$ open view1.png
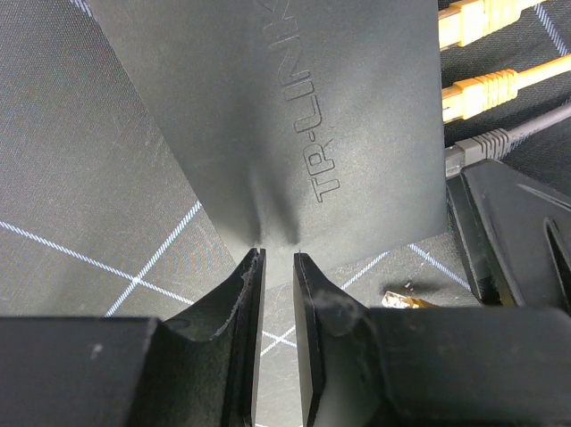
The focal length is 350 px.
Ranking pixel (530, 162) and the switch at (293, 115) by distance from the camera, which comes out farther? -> pixel (530, 162)
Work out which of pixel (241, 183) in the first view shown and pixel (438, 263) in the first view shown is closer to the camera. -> pixel (241, 183) in the first view shown
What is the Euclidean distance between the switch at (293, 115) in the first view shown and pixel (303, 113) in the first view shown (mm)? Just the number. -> 4
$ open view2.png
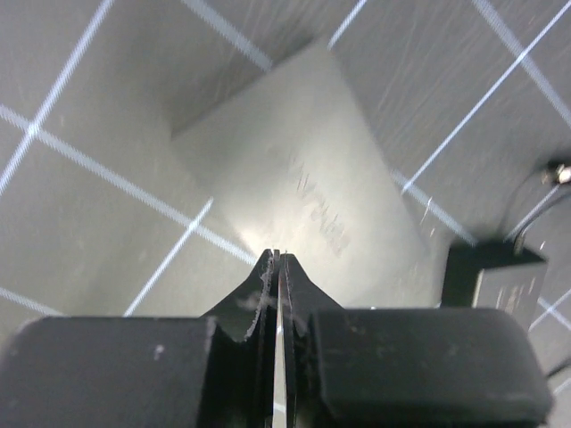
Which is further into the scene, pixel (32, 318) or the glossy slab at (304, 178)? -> pixel (32, 318)
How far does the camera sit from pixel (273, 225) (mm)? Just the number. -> 215
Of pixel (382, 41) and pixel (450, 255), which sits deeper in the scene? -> pixel (450, 255)
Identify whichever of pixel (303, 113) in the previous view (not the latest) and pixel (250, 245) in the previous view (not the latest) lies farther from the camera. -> pixel (250, 245) in the previous view (not the latest)
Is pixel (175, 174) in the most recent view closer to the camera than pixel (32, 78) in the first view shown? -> nope
